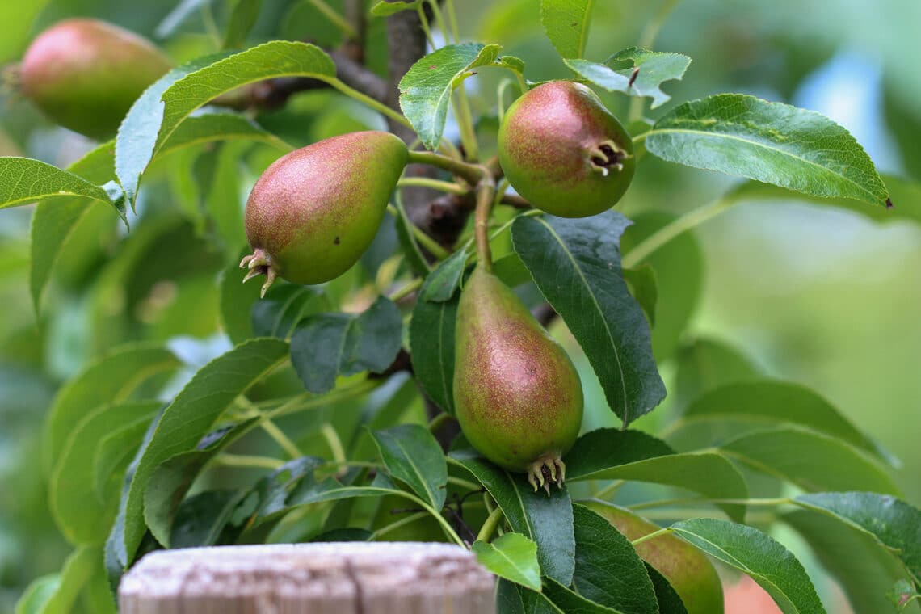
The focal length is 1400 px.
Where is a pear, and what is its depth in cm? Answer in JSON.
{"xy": [513, 384], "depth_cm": 36.6}
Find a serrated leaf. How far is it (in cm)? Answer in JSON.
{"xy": [768, 145], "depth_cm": 37.0}
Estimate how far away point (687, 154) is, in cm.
37.7
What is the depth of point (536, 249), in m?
0.40
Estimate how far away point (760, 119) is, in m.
0.38
